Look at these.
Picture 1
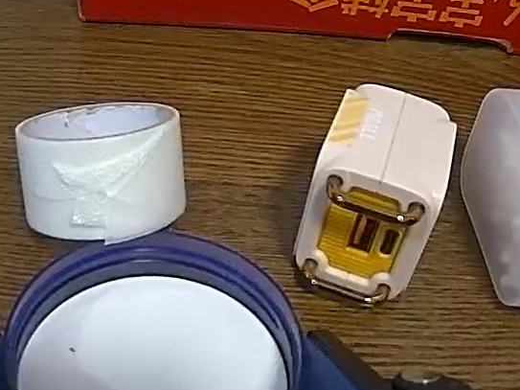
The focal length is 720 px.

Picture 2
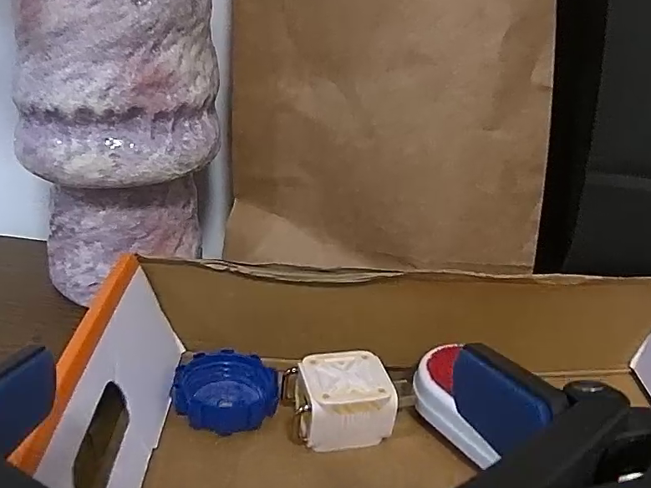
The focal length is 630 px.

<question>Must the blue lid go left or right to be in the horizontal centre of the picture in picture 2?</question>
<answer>right</answer>
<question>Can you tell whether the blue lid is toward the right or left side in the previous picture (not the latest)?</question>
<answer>left</answer>
